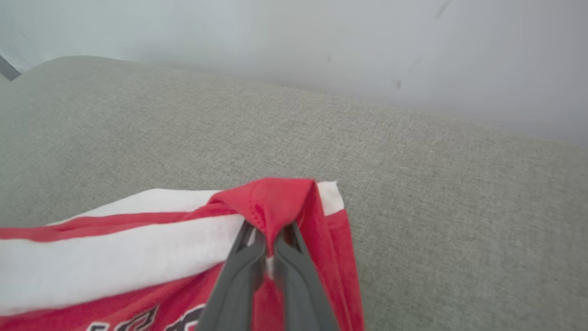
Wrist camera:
Assess if point [368, 274] is at a larger distance from the camera than point [438, 22].
=> no
Taking depth into account, what's the distance between point [438, 22] and point [482, 218] (cm)?
=> Best guess: 19.9cm.
What depth would a depth sensor at the camera report for point [374, 45] (cm)?
=> 30.7cm from the camera.
Judging from the image, how far is point [419, 51] from point [368, 274] (cm)?
=> Estimated: 25.0cm.
Need the camera-distance difference: point [239, 172] minus point [460, 314]. In cm, please.
=> By about 6.2cm.
What distance separates point [419, 51] from the camera (cm)?
=> About 28.8cm.
